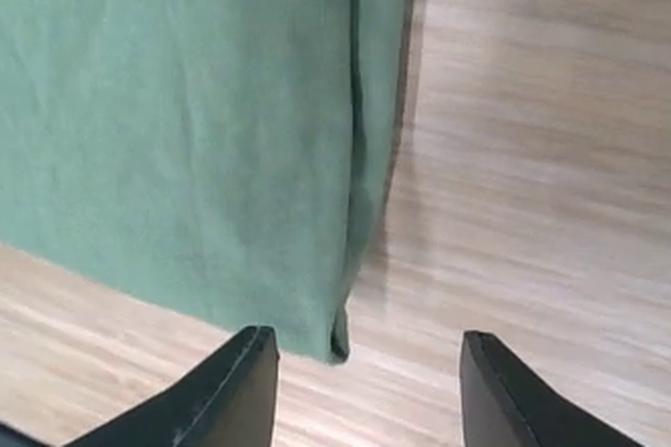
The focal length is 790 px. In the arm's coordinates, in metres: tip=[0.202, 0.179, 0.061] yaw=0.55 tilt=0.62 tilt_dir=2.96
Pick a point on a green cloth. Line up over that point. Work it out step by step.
Green cloth: pixel (95, 3)
Spot straight below the gripper: (463, 240)
Offset right in the picture ~ -0.103 m
Offset up in the picture ~ 0.047 m
Picture right, in the arm's axes = (cos(yaw), sin(yaw)) = (cos(0.55), sin(0.55)) = (0.853, 0.523)
Picture up, in the arm's axes = (-sin(yaw), cos(yaw)) = (-0.523, 0.853)
Move = offset right * picture right + offset up * picture up = -0.103 * (0.853, 0.523) + 0.047 * (-0.523, 0.853) = (-0.112, -0.014) m
Goal = tip + move = (0.202, 0.179) + (-0.112, -0.014) = (0.090, 0.165) m
Distance to move = sqrt((-0.112)**2 + (-0.014)**2) = 0.113 m
Already lined up (within 0.02 m)? 0.113 >= 0.02, so no
